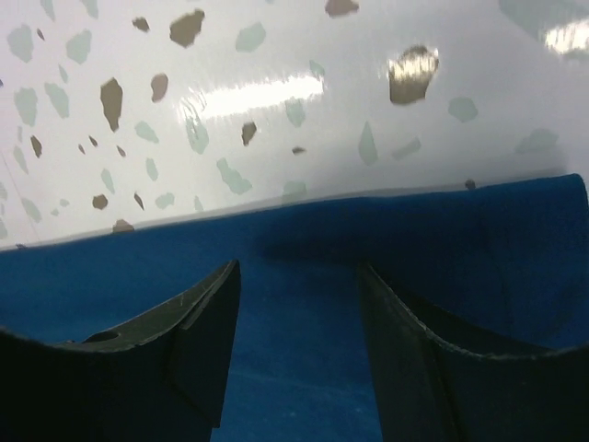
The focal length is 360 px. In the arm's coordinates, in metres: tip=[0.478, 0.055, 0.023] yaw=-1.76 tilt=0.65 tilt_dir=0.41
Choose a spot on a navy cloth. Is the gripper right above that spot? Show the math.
Navy cloth: at (495, 253)
Where the gripper would land: (307, 261)
Gap right in the picture ≈ 0.070 m
Gap up in the picture ≈ 0.017 m
Picture right, in the arm's axes = (cos(yaw), sin(yaw)) = (cos(-1.76), sin(-1.76)) = (-0.188, -0.982)
Picture up, in the arm's axes = (-sin(yaw), cos(yaw)) = (0.982, -0.188)
Move = gap right × picture right + gap up × picture up = 0.070 × (-0.188, -0.982) + 0.017 × (0.982, -0.188) = (0.004, -0.072) m
Goal = tip + move = (0.478, 0.055) + (0.004, -0.072) = (0.482, -0.017) m
Distance to move = √(0.004² + (-0.072)²) = 0.072 m
Lined up (within 0.02 m)? 0.072 ≥ 0.02, so no
